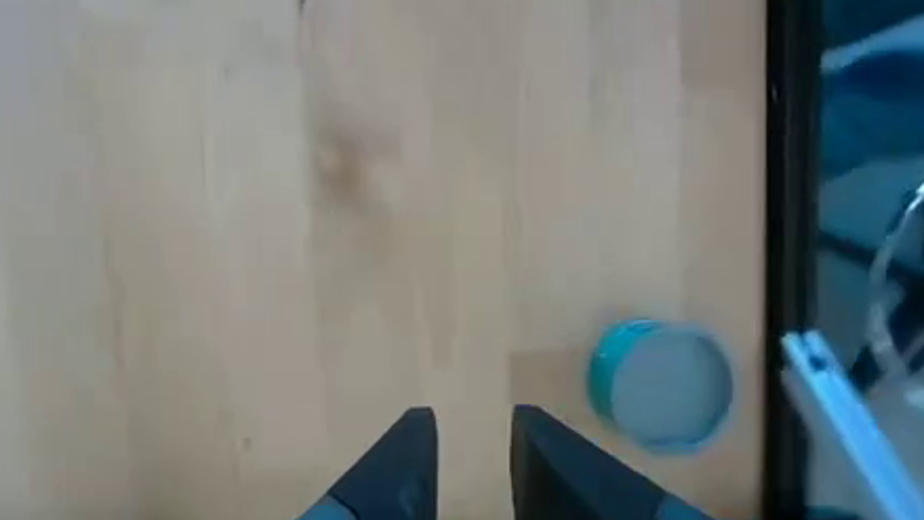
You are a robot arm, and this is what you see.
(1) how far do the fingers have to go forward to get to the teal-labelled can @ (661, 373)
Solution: ~7.9 inches
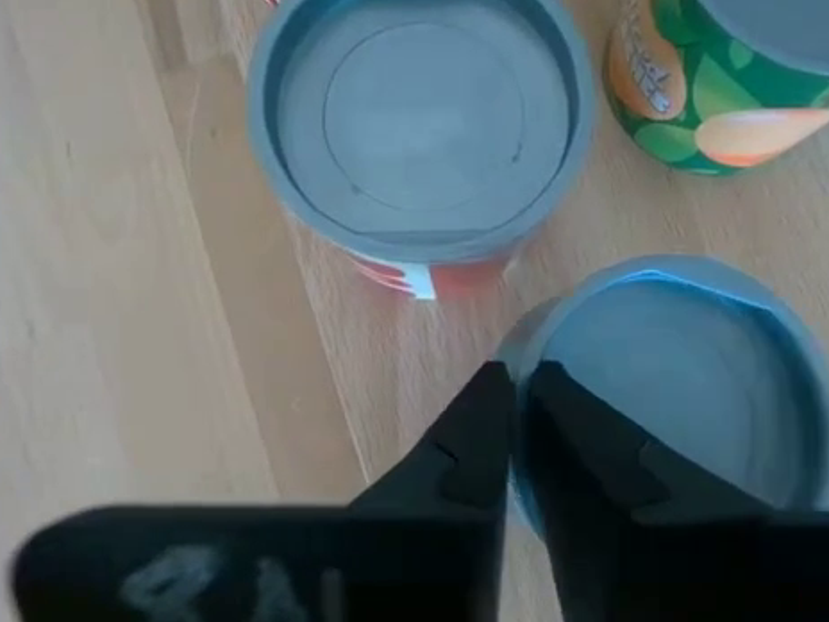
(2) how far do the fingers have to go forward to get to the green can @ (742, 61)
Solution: ~1.2 inches
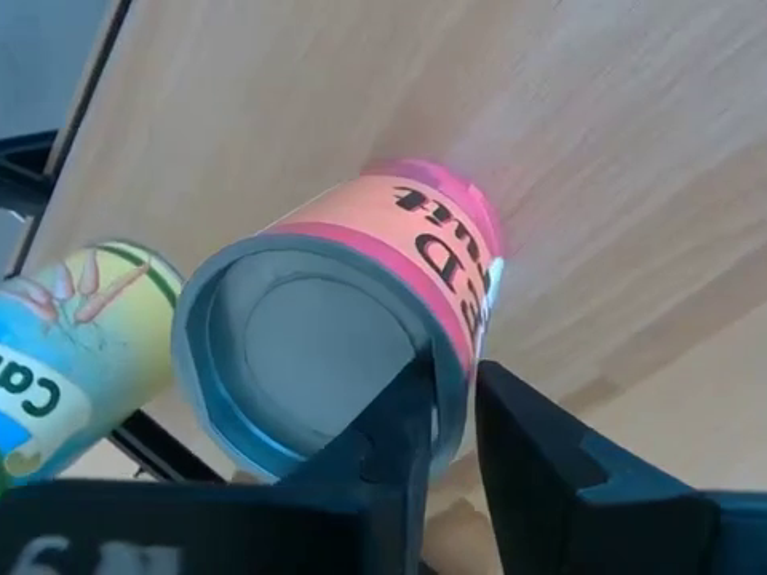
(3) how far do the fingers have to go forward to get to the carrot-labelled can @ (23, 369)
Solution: ~1.5 inches
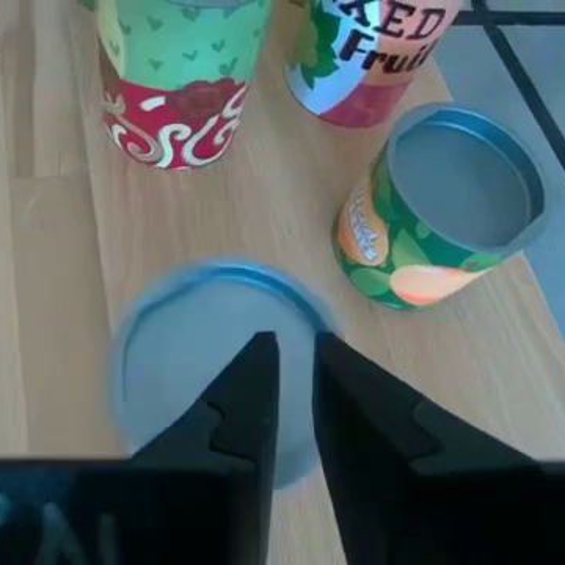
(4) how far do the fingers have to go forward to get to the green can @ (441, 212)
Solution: ~3.1 inches
